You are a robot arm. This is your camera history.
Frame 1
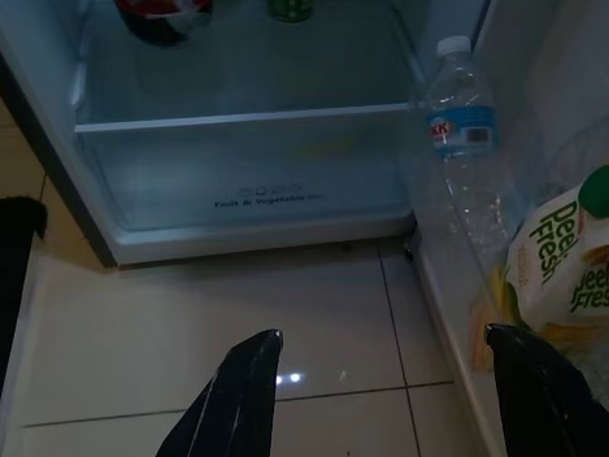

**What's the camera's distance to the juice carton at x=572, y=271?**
27.5 cm

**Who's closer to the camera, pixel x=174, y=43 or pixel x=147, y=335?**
pixel x=174, y=43

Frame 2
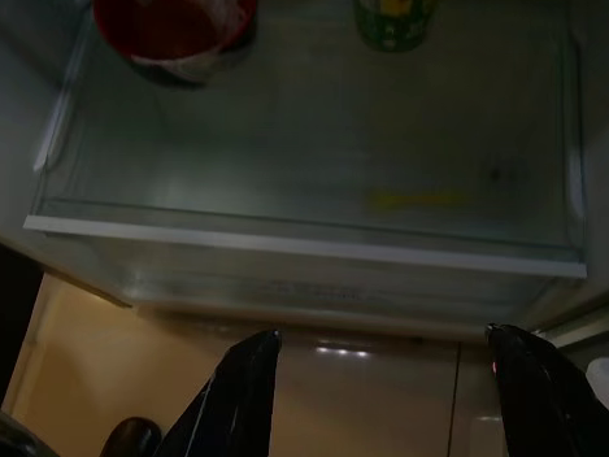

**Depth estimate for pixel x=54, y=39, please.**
40.5 cm

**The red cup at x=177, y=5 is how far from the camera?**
39.7 cm

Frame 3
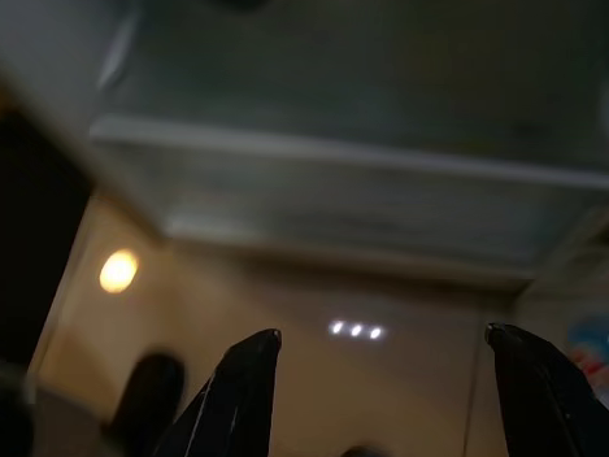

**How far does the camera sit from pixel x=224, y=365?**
9.2 cm

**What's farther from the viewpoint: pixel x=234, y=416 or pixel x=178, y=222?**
pixel x=178, y=222

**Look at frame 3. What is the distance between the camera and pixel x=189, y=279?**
66.0 cm

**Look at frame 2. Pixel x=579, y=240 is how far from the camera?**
34.8 cm

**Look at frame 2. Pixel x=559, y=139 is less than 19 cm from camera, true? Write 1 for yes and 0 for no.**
0

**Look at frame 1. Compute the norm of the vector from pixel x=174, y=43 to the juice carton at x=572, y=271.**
50.2 cm

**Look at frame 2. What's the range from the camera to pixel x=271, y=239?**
36.4 cm

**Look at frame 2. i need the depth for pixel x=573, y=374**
8.2 cm

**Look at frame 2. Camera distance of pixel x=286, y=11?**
41.5 cm

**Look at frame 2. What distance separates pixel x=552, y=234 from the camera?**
36.8 cm

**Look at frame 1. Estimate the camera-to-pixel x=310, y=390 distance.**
68.1 cm

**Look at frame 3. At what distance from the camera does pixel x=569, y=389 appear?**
7.9 cm

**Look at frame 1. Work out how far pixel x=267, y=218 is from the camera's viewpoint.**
73.7 cm

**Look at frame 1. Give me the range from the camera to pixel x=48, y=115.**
53.1 cm

